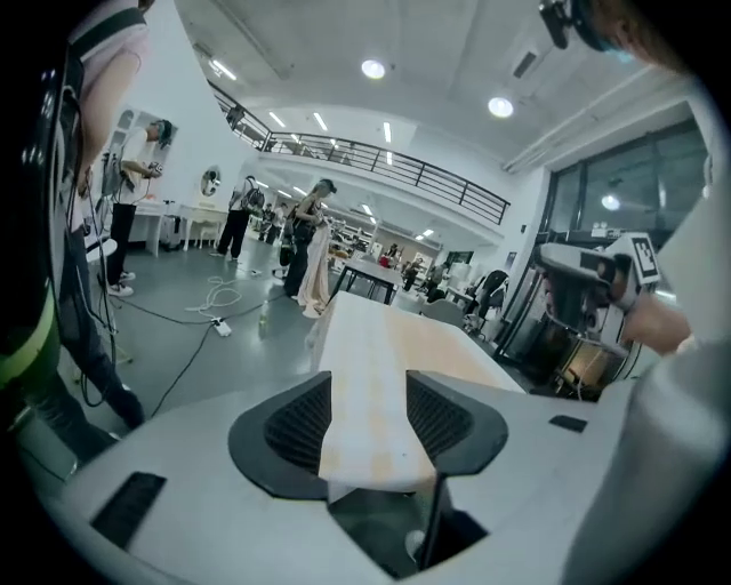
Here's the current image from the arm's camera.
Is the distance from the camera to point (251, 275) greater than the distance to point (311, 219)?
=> Yep.
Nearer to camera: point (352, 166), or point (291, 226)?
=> point (291, 226)
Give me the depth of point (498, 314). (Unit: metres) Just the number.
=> 2.97
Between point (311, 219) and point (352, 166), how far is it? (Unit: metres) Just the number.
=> 3.31
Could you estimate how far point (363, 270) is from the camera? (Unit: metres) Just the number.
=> 1.81
